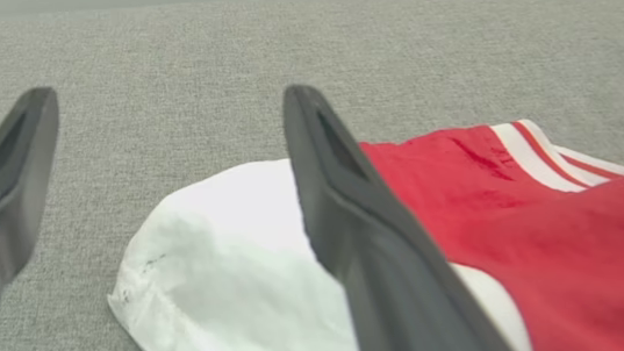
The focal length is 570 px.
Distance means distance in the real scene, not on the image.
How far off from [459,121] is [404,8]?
13.1 centimetres

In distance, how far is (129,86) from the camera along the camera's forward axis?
314mm

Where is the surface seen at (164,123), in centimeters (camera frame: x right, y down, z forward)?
(-7.6, -2.6, 29.1)

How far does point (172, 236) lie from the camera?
0.203 m

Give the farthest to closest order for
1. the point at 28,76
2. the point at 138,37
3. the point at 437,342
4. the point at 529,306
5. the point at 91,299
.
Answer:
the point at 138,37 → the point at 28,76 → the point at 91,299 → the point at 529,306 → the point at 437,342

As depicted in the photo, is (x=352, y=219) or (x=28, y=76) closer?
(x=352, y=219)

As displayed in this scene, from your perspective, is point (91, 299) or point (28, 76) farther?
point (28, 76)

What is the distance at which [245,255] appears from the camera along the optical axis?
19.6 centimetres

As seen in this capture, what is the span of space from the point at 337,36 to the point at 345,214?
11.77 inches

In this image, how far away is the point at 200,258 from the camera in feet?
0.652

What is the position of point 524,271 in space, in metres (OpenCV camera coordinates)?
(0.064, 0.029, 0.212)

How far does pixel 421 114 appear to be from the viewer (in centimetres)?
30.9

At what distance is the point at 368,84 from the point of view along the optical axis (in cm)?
32.7

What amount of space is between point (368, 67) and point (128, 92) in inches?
5.46

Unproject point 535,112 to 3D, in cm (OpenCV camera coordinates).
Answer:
(10.7, -3.3, 31.7)

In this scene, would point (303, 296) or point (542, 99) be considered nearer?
point (303, 296)

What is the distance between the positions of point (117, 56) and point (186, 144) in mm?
104

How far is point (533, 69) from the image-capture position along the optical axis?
0.347 m

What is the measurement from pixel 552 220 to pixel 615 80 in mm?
149

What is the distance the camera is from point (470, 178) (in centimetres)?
26.1

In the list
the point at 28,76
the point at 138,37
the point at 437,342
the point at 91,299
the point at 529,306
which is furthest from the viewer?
the point at 138,37

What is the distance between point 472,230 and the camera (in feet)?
0.771

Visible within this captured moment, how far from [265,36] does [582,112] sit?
0.566 ft
